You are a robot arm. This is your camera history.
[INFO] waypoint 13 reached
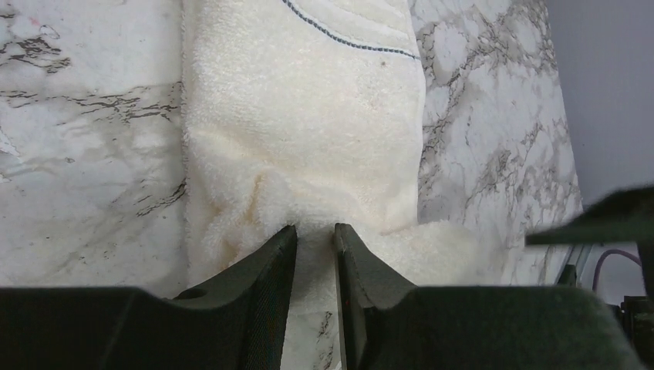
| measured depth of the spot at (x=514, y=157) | 39.0 centimeters |
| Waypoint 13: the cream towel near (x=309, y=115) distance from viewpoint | 16.3 centimeters |
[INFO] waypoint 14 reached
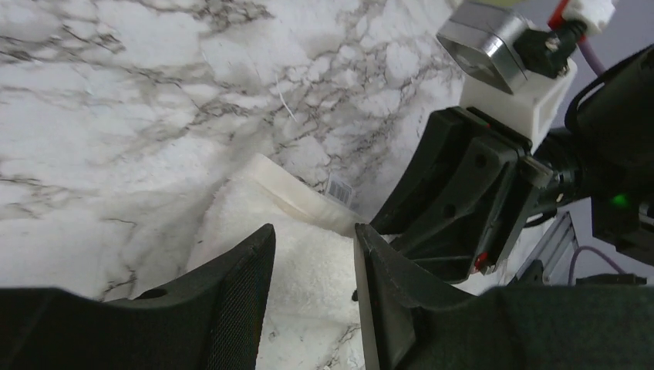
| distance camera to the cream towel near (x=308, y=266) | 18.3 centimeters |
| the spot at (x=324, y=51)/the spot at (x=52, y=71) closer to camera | The spot at (x=52, y=71) |
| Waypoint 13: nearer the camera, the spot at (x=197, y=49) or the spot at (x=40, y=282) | The spot at (x=40, y=282) |
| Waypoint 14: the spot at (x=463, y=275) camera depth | 22.0 centimeters |
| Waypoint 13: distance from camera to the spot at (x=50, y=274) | 10.5 centimeters |
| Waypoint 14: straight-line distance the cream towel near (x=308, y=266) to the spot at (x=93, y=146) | 13.2 centimeters |
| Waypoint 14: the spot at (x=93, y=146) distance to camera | 17.7 centimeters |
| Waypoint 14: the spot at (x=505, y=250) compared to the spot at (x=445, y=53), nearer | The spot at (x=505, y=250) |
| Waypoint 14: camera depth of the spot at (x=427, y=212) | 19.7 centimeters |
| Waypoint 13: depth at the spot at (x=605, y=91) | 55.7 centimeters |
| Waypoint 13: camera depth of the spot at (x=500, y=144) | 36.3 centimeters |
